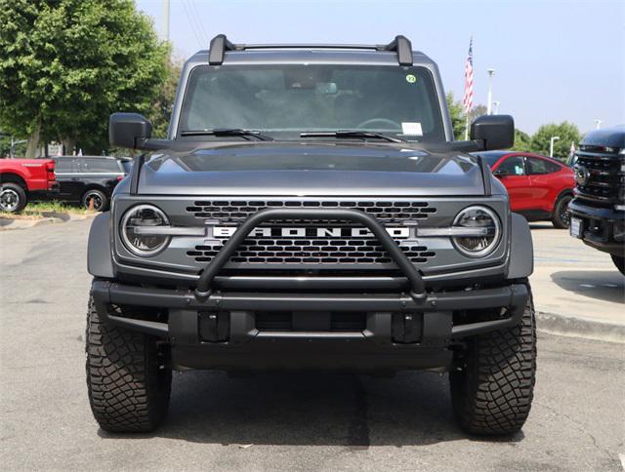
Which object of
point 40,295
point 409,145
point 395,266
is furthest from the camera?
point 40,295

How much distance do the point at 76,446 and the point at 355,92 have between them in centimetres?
267

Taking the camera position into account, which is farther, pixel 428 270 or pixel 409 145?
pixel 409 145

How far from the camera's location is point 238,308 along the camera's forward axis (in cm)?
396

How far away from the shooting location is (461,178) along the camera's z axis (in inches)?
167

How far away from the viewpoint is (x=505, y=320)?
419cm

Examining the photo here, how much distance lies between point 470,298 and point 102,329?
1726 mm

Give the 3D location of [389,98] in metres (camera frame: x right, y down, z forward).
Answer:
(0.47, -0.84, 5.73)

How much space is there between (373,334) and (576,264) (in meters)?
8.81

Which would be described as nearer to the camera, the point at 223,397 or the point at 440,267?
the point at 440,267

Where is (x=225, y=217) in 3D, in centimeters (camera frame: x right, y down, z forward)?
(-38, -8, 405)

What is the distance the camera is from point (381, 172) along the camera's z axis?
4246 mm

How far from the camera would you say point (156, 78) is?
40500 mm

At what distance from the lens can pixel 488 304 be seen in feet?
13.3

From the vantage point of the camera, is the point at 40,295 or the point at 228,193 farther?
the point at 40,295

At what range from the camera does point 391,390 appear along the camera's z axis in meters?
5.66

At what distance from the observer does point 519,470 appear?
4.16 metres

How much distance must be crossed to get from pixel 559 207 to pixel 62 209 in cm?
1247

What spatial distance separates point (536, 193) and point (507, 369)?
14932mm

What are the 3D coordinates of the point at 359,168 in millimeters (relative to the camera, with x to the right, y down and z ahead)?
(218, -312, 4320)

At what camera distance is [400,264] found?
394cm

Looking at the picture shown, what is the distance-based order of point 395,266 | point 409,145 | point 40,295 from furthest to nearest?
point 40,295 → point 409,145 → point 395,266

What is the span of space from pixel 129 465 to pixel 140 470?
9cm
